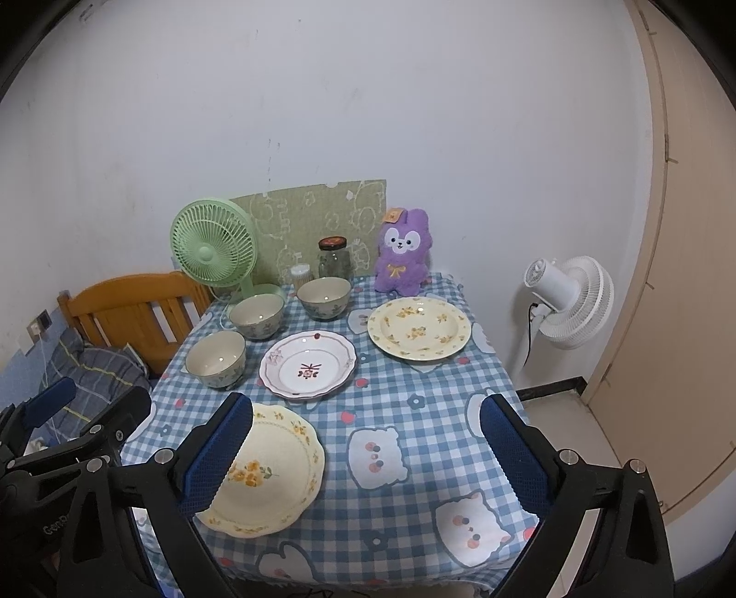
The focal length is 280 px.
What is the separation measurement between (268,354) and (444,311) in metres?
0.381

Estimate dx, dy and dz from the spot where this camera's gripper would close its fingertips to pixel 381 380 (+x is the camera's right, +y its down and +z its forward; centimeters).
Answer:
(2.7, 7.6, 36.3)

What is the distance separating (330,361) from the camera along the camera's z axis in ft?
1.740

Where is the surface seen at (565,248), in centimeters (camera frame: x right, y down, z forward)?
(69.5, -23.8, 78.8)

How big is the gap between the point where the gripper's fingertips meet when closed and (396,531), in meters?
0.267

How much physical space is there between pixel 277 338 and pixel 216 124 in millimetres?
602

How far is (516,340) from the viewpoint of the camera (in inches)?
39.43

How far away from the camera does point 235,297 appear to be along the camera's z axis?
746 mm

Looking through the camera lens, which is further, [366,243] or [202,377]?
[366,243]

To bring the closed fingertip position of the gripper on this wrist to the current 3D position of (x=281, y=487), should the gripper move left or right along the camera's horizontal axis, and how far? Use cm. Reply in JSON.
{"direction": "left", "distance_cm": 11.5}

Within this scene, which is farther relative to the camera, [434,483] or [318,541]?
[434,483]

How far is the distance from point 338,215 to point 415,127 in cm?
31.6

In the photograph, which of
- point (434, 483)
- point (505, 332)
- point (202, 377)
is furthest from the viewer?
point (505, 332)

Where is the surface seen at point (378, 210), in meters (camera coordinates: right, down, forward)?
(0.035, -0.286, 0.728)

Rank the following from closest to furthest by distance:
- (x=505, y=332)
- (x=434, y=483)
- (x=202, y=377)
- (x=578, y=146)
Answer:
(x=434, y=483)
(x=202, y=377)
(x=578, y=146)
(x=505, y=332)

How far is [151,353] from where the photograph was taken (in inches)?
36.71

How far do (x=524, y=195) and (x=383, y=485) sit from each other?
82.4 centimetres

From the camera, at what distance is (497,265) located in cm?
82.4

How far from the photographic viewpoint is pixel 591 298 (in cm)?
59.0

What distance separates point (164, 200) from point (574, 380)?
76.49 inches

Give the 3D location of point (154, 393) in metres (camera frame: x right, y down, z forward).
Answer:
(-0.451, 0.165, 0.464)

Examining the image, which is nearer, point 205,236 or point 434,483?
point 434,483

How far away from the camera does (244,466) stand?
347 mm

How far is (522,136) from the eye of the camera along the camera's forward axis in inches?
23.45

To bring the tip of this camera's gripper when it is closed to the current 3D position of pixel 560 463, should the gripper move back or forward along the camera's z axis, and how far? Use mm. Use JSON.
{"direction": "back", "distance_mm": 68}

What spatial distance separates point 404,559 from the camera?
236 mm

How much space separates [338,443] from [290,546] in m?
0.172
